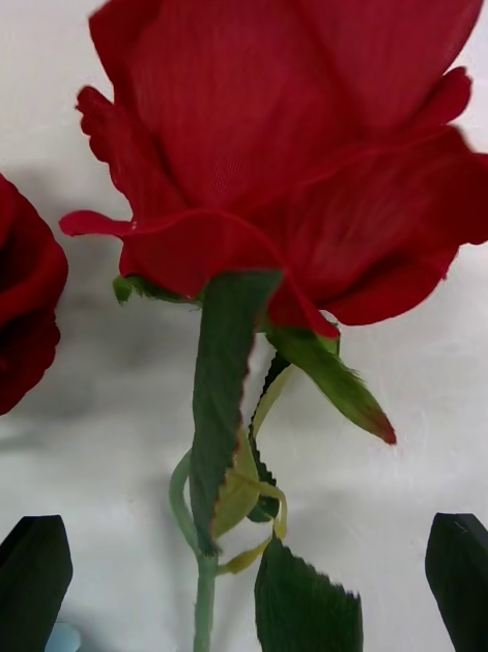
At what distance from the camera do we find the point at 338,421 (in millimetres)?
134

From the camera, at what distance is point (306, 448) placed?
137 mm

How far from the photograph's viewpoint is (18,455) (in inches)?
5.49

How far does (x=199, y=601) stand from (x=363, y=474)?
0.076 metres

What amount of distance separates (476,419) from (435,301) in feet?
0.140

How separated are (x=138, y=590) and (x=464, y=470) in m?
0.125

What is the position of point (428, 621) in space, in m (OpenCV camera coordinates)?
(0.068, 0.110, 0.151)

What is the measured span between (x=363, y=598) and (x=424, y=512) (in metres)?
0.041

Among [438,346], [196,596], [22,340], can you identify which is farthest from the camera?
[196,596]

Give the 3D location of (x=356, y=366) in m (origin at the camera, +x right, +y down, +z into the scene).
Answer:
(0.036, 0.013, 0.131)

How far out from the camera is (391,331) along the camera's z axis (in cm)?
12.8

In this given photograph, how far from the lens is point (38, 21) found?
0.111 m

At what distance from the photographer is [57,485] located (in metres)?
0.142

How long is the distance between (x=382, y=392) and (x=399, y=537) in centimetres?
5.5

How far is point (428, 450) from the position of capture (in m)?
0.136

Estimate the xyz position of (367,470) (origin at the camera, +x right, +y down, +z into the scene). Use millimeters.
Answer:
(42, 49, 138)

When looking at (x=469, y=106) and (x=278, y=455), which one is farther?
(x=278, y=455)

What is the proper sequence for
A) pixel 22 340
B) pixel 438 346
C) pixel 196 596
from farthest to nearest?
pixel 196 596 → pixel 438 346 → pixel 22 340

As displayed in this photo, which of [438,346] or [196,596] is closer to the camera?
[438,346]

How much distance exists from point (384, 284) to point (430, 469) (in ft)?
0.281

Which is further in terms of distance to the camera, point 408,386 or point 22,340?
point 408,386

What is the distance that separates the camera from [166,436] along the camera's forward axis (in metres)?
0.137

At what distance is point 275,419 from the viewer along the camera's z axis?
13.5 cm
